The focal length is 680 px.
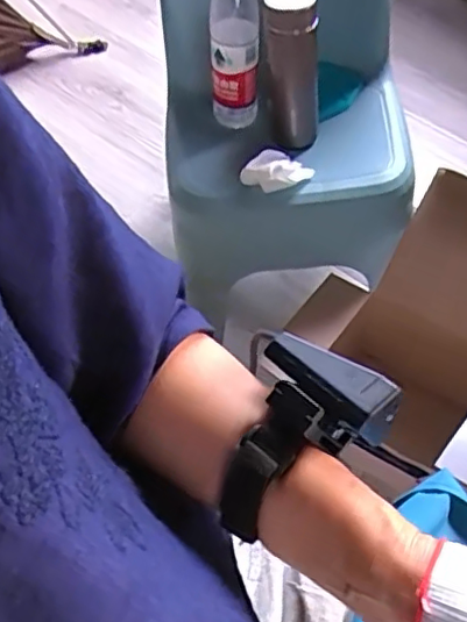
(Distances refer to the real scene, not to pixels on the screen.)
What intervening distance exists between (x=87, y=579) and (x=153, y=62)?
4.808 feet

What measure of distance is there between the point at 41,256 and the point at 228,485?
0.152m

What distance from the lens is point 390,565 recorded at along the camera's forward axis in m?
0.279

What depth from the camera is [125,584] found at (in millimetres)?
230

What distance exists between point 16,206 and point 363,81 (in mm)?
843

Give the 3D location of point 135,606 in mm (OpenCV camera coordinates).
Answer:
(-34, 103, 231)

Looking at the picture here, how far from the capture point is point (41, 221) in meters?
0.249

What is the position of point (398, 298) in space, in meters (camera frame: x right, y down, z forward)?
(0.234, -0.016, 0.950)

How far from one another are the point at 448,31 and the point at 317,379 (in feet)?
4.418

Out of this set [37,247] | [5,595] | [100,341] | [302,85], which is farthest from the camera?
[302,85]

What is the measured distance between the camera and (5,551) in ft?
0.658

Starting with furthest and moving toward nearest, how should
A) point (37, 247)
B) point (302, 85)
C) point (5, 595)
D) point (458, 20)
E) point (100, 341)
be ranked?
1. point (458, 20)
2. point (302, 85)
3. point (100, 341)
4. point (37, 247)
5. point (5, 595)

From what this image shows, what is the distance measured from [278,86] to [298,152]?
84 millimetres

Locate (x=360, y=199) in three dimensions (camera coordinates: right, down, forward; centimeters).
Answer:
(16.3, -14.0, 87.3)

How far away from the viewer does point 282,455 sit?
321mm

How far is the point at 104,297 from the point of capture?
11.72 inches

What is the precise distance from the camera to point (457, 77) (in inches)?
53.81

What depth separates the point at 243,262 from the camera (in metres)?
0.928

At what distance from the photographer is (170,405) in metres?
0.346

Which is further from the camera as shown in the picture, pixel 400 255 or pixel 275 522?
pixel 400 255

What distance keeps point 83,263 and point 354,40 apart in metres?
0.809

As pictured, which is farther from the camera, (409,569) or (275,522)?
(275,522)

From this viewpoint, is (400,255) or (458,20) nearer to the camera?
(400,255)
